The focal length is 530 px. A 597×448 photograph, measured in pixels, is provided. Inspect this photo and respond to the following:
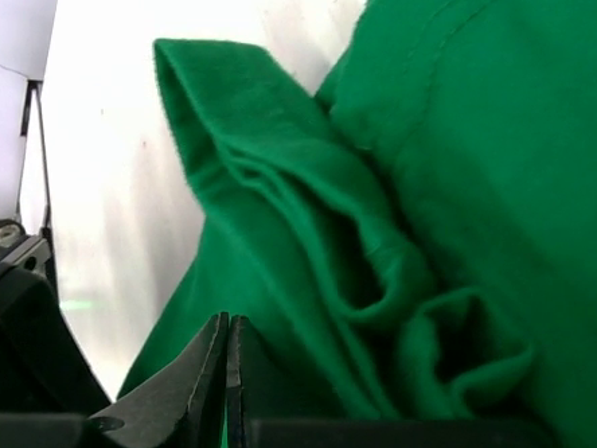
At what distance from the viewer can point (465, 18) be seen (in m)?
0.100

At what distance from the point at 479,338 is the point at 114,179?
299mm

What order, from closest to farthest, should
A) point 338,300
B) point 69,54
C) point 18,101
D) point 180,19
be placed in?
point 338,300, point 180,19, point 69,54, point 18,101

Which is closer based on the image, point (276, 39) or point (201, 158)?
point (201, 158)

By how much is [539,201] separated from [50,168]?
0.581 metres

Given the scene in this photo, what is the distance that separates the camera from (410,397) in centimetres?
7.5

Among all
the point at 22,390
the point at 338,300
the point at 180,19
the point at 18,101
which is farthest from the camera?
the point at 18,101

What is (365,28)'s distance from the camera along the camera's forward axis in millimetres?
113

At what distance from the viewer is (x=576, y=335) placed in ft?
0.255

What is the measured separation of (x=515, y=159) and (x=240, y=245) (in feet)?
0.163

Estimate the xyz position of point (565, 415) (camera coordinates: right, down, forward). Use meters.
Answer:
(0.038, 0.027, 0.076)

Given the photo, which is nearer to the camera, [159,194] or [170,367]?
[170,367]

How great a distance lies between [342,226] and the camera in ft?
0.308

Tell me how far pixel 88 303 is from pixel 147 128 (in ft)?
0.566

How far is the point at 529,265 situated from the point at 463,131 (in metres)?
0.027

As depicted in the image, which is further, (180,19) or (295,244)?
(180,19)

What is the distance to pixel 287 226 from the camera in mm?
101

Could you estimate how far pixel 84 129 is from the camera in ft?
1.393

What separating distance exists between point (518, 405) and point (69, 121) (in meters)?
0.482

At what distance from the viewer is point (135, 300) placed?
0.961 ft

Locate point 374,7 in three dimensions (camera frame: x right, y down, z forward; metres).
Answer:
(0.015, -0.044, 0.113)

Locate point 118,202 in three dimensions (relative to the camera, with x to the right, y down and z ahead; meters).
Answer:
(-0.114, -0.014, 0.328)

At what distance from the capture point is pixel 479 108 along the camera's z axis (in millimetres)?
95
